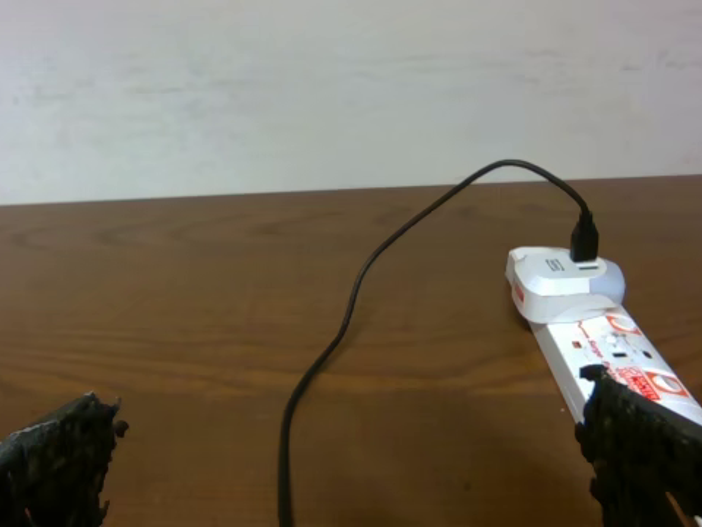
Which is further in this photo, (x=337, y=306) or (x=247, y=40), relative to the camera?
(x=247, y=40)

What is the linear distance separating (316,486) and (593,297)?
216 millimetres

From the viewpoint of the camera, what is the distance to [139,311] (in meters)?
0.42

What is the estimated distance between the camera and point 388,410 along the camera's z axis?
309 mm

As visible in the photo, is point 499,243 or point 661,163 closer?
point 499,243

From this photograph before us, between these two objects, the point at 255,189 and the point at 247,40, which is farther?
the point at 255,189

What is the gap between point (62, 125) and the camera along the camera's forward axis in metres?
0.58

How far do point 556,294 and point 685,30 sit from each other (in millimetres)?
400

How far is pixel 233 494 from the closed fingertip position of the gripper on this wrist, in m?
0.20

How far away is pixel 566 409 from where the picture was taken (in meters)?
0.30

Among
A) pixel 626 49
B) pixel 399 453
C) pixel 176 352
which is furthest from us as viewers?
pixel 626 49

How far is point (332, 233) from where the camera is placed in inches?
20.39

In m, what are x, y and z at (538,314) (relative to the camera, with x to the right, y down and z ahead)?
(0.130, 0.035, 0.334)

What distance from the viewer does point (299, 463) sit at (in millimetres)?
278

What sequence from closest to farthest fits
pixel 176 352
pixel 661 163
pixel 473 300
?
pixel 176 352 → pixel 473 300 → pixel 661 163

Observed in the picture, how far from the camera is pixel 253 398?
1.056ft

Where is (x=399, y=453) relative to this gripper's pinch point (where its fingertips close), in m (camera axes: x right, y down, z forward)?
(0.032, 0.077, 0.186)

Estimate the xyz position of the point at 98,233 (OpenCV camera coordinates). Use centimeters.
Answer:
(-30.3, -3.6, 55.7)

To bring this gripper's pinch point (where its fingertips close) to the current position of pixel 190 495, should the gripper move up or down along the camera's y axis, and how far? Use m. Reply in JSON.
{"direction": "down", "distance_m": 0.096}

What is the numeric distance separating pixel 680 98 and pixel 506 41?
0.22m

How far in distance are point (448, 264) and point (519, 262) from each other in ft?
0.34

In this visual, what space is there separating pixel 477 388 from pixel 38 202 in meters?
0.63

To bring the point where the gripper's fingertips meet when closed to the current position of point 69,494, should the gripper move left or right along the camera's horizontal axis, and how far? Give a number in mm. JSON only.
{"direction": "left", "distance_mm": 45}

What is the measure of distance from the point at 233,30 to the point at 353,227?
259 millimetres

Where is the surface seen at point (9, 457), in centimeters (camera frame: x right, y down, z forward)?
(-5.2, 2.9, 7.0)

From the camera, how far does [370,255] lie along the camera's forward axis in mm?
475

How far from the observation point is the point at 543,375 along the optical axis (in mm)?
326
